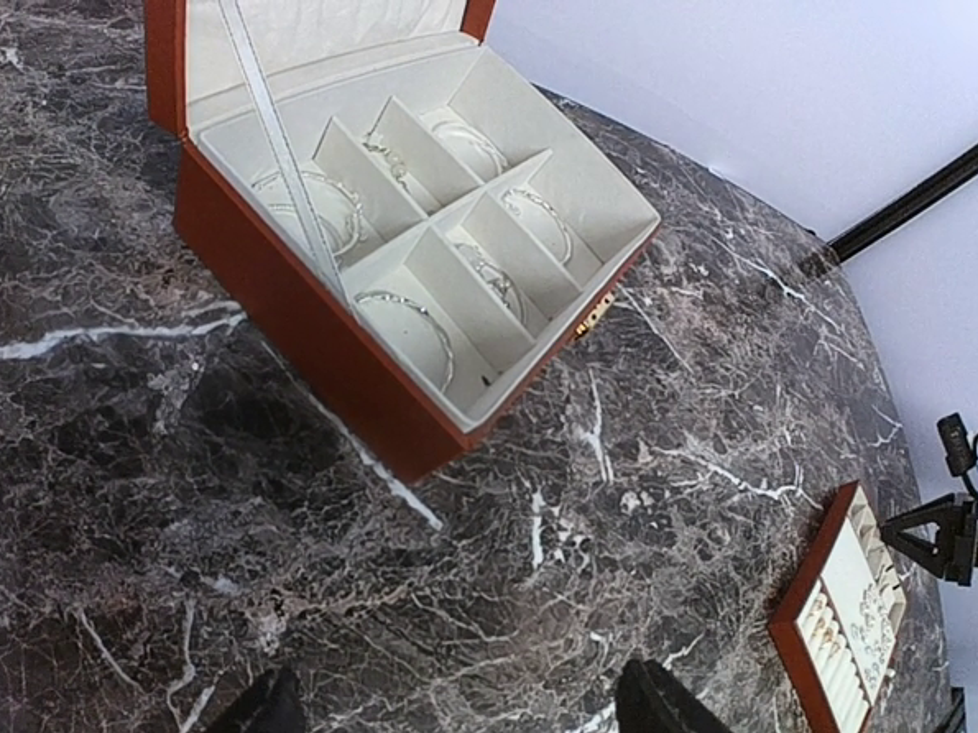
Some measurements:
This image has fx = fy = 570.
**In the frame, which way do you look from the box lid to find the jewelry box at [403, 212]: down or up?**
down

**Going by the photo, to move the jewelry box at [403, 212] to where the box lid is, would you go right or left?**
left

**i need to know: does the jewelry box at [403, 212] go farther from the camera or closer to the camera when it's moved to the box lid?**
closer

